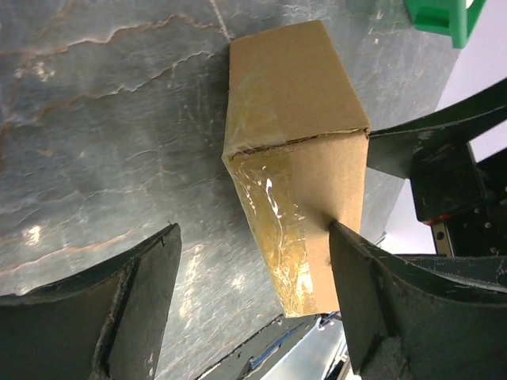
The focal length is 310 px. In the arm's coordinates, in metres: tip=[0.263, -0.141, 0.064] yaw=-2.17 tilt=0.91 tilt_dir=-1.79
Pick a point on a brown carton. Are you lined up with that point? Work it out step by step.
Brown carton: at (296, 142)
Where the gripper would land, going straight down: (253, 231)
Error right in the picture ≈ 0.007 m
Error up in the picture ≈ 0.048 m
Picture right, in the arm's axes = (cos(yaw), sin(yaw)) = (cos(-2.17), sin(-2.17)) = (-0.564, -0.826)
Picture up, in the arm's axes = (-sin(yaw), cos(yaw)) = (0.826, -0.564)
Move = error right * picture right + error up * picture up = 0.007 * (-0.564, -0.826) + 0.048 * (0.826, -0.564) = (0.036, -0.033) m
Target = tip + move = (0.263, -0.141) + (0.036, -0.033) = (0.299, -0.174) m
Distance to move = sqrt(0.036^2 + (-0.033)^2) = 0.049 m
Lined up (within 0.02 m)? 0.049 >= 0.02, so no
